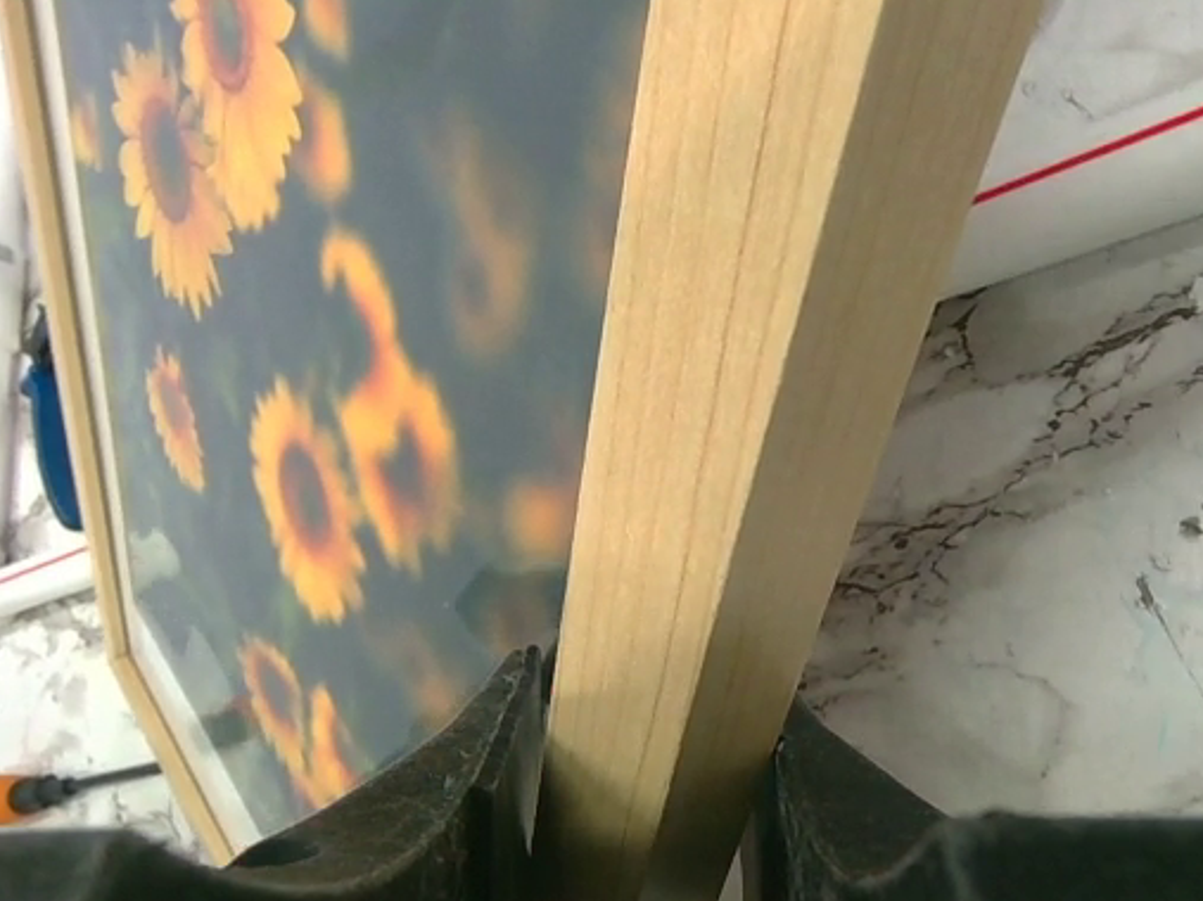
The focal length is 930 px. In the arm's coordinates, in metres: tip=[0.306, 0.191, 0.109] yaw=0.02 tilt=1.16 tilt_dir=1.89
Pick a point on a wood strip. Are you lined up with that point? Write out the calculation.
Wood strip: pixel (817, 110)
Spot straight below the gripper: (892, 691)
Error right in the picture ≈ 0.063 m (as if seen from straight overhead; perspective puts the point's pixel left of the landing spot)
Error up in the picture ≈ 0.038 m
Picture right, in the arm's axes = (cos(yaw), sin(yaw)) = (cos(0.02), sin(0.02)) = (1.000, 0.020)
Picture up, in the arm's axes = (-sin(yaw), cos(yaw)) = (-0.020, 1.000)
Move = error right * picture right + error up * picture up = 0.063 * (1.000, 0.020) + 0.038 * (-0.020, 1.000) = (0.062, 0.039) m
New position = tip + move = (0.306, 0.191) + (0.062, 0.039) = (0.368, 0.230) m
Length of the move = sqrt(0.062^2 + 0.039^2) = 0.073 m
Lined up (within 0.02 m)? 0.073 >= 0.02, so no
